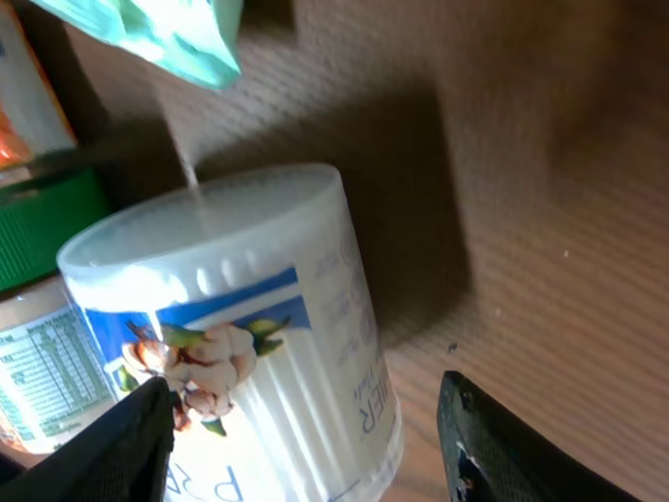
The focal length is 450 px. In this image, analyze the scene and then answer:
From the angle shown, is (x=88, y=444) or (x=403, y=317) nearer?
(x=88, y=444)

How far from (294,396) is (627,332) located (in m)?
0.108

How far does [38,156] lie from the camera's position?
14.3cm

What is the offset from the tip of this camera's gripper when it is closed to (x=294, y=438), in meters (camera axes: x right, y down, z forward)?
(-0.001, 0.010, 0.013)

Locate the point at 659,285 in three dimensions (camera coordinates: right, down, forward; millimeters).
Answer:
(94, 10, 138)

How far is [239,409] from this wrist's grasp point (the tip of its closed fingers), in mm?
15

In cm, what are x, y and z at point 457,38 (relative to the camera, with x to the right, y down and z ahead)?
(3.2, -5.6, 12.1)

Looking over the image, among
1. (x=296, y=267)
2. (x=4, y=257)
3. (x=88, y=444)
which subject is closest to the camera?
(x=88, y=444)

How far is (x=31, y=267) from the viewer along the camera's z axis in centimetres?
12.6

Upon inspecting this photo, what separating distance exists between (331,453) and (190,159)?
4.13 inches

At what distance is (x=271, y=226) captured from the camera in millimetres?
96

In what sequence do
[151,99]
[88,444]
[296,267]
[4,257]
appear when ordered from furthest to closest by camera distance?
[151,99], [4,257], [296,267], [88,444]

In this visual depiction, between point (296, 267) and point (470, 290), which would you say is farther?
point (470, 290)

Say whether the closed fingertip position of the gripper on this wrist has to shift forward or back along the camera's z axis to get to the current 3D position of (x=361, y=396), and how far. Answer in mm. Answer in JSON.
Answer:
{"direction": "forward", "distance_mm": 23}

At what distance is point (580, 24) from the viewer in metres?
0.114

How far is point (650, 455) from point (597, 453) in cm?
1.6

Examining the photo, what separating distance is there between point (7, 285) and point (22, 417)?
0.045 metres

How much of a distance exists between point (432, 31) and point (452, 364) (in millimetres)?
110

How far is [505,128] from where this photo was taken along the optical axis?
12.9 cm

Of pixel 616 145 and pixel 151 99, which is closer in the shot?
pixel 616 145

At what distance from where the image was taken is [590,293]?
144mm

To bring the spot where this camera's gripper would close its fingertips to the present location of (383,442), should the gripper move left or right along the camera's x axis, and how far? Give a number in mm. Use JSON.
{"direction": "right", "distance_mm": 22}

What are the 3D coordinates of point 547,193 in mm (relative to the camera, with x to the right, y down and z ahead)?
(60, -16, 134)

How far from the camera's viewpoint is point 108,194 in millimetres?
169

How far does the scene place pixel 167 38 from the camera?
0.386 ft

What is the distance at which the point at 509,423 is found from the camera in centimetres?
7.3

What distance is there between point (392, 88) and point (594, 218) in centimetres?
6.8
